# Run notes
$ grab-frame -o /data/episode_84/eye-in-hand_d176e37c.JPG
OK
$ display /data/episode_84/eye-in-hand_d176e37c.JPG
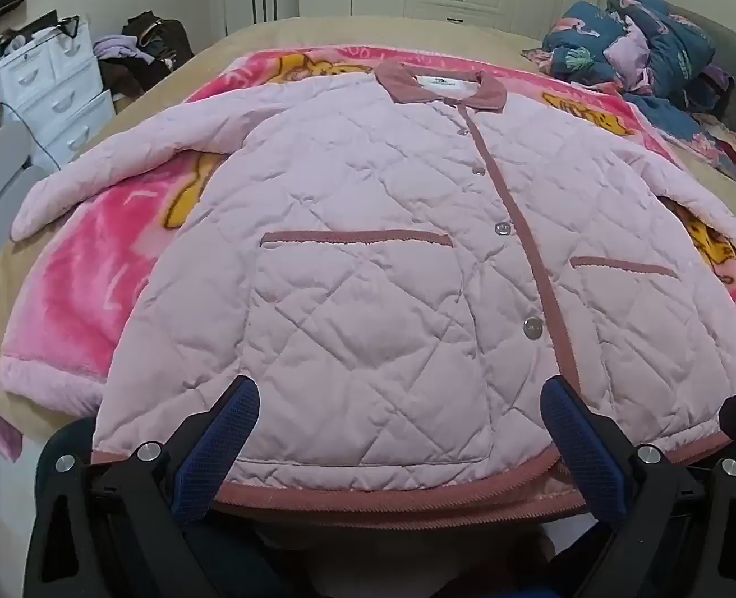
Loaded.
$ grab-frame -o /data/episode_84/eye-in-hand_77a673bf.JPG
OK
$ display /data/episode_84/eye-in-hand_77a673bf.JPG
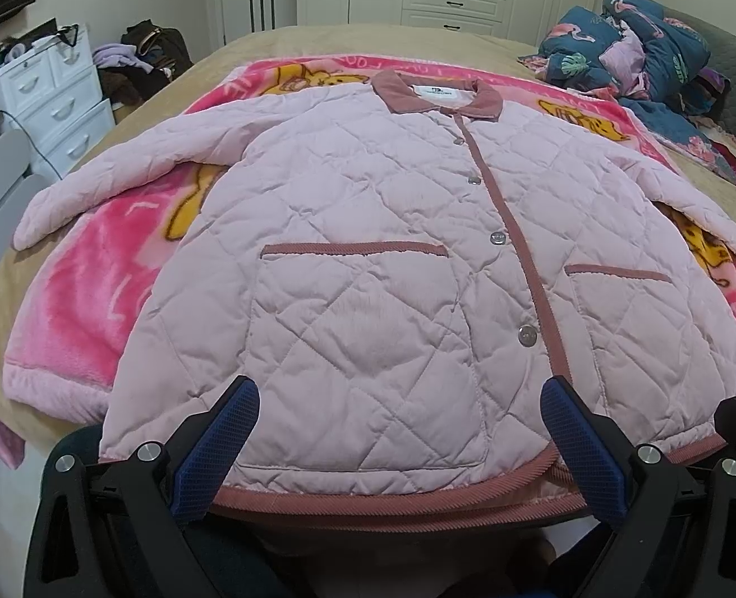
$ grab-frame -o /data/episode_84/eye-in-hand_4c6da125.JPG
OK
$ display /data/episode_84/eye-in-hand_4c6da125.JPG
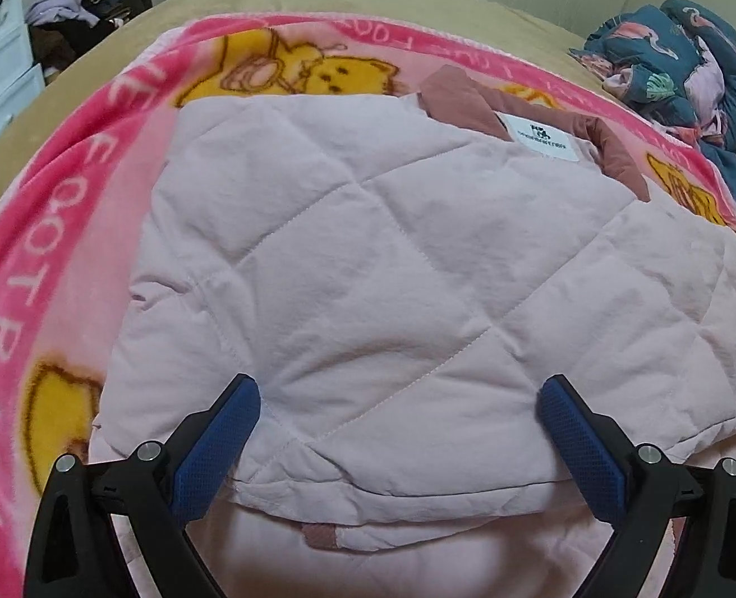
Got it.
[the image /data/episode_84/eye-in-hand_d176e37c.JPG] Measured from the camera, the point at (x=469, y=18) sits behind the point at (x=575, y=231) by 164.3cm.
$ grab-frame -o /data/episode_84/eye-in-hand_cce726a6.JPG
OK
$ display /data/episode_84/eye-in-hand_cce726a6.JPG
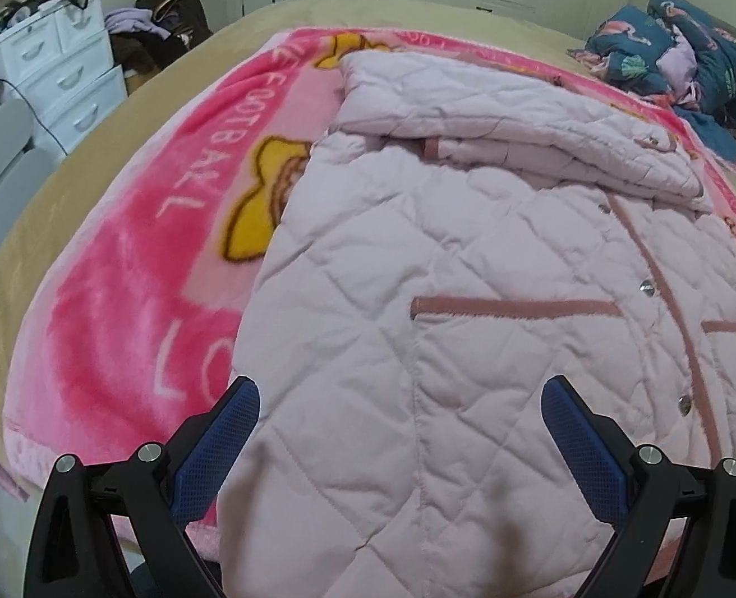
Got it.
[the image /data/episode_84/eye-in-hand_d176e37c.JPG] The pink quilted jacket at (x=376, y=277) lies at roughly 22.8cm from the camera.
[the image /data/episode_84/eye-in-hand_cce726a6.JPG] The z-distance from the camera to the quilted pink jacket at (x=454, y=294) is 19.1cm.
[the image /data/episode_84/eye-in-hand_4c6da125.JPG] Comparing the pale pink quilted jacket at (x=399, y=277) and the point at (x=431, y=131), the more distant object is the point at (x=431, y=131).
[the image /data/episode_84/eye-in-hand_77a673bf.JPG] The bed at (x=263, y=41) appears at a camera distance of 104.3cm.
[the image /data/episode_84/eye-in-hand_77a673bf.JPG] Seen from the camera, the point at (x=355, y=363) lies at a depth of 20.6cm.
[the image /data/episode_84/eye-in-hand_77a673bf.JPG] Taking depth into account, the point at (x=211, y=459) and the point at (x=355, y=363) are 13.2cm apart.
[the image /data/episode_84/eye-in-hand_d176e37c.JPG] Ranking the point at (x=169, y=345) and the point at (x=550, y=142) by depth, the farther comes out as the point at (x=550, y=142).
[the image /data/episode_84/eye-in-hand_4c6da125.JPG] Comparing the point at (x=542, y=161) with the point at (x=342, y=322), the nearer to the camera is the point at (x=342, y=322).
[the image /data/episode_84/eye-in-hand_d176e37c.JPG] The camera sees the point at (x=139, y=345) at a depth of 18.5cm.
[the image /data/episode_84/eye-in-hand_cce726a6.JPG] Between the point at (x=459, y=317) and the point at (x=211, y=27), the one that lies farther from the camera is the point at (x=211, y=27).
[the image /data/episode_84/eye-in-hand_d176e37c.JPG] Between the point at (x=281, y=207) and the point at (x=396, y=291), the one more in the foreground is the point at (x=396, y=291).
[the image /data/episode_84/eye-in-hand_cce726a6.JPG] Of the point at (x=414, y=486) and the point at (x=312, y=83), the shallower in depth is the point at (x=414, y=486).
